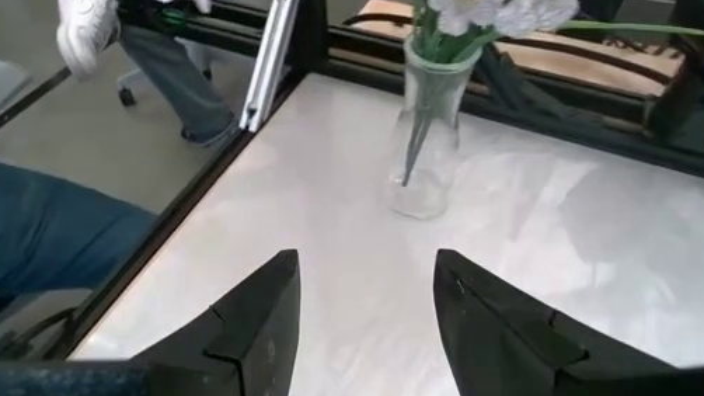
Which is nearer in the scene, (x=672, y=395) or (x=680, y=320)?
(x=672, y=395)

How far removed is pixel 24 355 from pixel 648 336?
0.408 m

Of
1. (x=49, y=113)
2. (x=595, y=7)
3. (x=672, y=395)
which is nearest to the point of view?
(x=672, y=395)

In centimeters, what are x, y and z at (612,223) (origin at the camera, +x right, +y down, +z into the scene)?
(20.3, 2.0, 36.5)

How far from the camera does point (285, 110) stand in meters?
0.456

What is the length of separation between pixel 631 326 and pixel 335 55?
1.191 feet

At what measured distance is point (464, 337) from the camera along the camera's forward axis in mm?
89

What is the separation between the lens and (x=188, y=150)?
61.89 inches

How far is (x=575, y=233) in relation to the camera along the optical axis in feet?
1.181

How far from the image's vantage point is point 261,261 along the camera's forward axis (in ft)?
1.132

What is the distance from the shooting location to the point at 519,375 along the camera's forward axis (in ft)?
0.228

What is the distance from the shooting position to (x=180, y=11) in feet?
1.795

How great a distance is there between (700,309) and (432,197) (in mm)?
196

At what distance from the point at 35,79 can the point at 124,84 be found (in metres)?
0.489

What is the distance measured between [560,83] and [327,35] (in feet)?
0.777

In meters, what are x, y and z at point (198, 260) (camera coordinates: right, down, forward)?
(-0.119, 0.048, 0.345)

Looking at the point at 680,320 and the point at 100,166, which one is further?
the point at 100,166

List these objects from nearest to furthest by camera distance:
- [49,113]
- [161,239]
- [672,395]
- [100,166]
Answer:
[672,395], [161,239], [100,166], [49,113]

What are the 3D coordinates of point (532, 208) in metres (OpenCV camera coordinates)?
(0.145, 0.008, 0.376)

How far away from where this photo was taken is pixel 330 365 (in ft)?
0.970

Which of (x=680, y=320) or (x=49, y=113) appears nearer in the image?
(x=680, y=320)

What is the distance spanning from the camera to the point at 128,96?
5.665 feet

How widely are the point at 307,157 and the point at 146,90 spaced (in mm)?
1640
